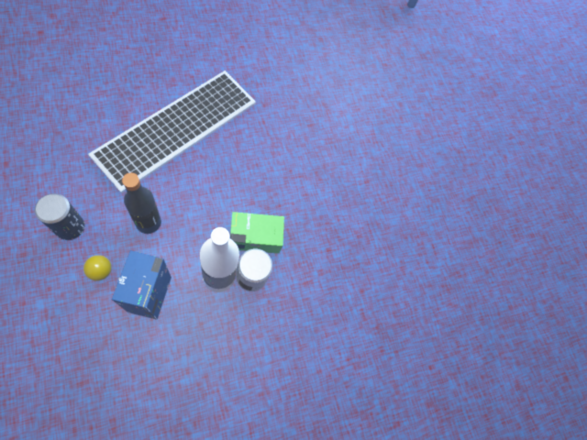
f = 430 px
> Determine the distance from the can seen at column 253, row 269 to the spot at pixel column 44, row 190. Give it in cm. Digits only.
54.2
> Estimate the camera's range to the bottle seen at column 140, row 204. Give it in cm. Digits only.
86.8
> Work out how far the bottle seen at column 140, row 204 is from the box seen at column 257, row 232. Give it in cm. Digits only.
26.4
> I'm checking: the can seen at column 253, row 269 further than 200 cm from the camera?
no
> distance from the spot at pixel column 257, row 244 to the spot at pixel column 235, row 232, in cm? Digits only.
5.8
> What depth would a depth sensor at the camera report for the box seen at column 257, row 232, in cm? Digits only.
98.7
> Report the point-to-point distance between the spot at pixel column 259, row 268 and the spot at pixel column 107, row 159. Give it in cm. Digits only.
47.5
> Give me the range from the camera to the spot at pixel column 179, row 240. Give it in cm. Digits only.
101.7
